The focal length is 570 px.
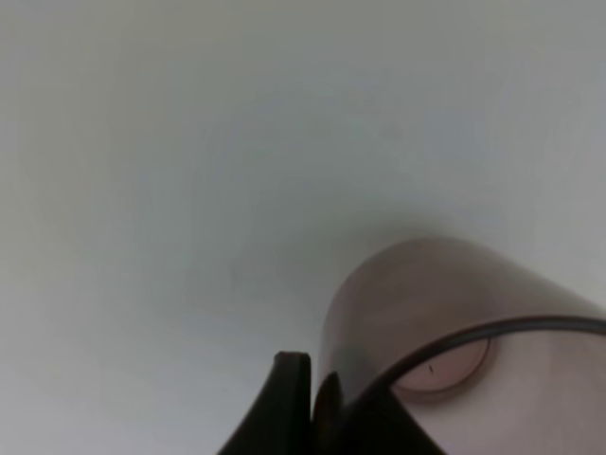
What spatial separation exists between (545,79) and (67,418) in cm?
17.6

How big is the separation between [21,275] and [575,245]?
167 millimetres

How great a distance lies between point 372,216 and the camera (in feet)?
0.570

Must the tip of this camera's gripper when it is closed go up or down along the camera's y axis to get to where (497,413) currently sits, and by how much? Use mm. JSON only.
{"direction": "down", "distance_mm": 27}

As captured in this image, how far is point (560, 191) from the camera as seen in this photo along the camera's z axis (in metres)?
0.174

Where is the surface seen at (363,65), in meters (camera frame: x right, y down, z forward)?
(0.016, -0.048, 0.170)

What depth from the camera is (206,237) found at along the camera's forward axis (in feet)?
0.568

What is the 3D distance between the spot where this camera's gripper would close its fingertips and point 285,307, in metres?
0.053

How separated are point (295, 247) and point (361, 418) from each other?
0.286 feet

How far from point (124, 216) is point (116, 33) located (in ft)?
0.173

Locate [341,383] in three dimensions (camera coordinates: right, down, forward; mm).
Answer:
(6, 28, 107)

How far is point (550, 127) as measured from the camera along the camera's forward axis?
0.566 feet

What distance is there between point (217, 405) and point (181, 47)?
0.353 feet

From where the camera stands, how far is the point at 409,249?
18.4 cm

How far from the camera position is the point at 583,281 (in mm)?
178

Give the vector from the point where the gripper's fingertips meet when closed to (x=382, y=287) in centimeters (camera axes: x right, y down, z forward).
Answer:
(2.0, -1.2, 5.5)

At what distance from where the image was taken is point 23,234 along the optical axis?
172 mm

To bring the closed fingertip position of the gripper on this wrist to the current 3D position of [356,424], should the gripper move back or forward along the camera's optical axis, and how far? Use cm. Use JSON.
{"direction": "back", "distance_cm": 3.3}

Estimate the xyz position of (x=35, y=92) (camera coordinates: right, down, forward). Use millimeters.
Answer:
(-79, -40, 168)

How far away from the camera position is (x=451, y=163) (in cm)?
17.3

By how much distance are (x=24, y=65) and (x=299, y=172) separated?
8.5 centimetres

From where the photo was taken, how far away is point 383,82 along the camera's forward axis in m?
0.170
